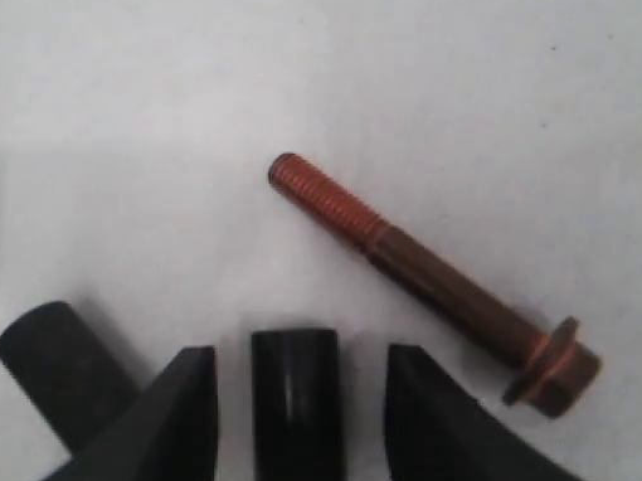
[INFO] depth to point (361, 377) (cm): 14.4
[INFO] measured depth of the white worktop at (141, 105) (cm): 16.3
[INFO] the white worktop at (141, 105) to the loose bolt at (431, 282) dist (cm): 9.0
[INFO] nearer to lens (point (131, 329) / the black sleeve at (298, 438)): black sleeve at (298, 438)
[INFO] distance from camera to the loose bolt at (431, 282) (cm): 12.8
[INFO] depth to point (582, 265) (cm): 14.2
